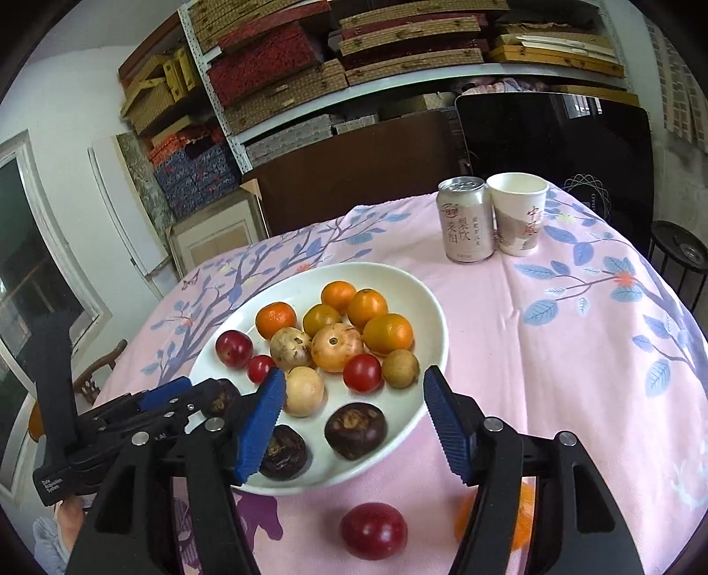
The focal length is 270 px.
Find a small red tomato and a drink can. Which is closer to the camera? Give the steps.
Small red tomato: at (362, 370), depth: about 19.5 cm
Drink can: at (463, 198), depth: about 25.7 cm
Compare the depths: 19.5 < 25.7
Closer to the camera: small red tomato
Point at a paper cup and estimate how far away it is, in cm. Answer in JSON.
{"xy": [517, 194], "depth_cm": 22.4}
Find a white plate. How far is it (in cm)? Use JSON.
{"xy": [409, 298], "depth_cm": 24.8}
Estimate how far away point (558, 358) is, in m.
0.165
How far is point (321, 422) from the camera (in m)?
0.197
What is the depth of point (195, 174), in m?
1.139
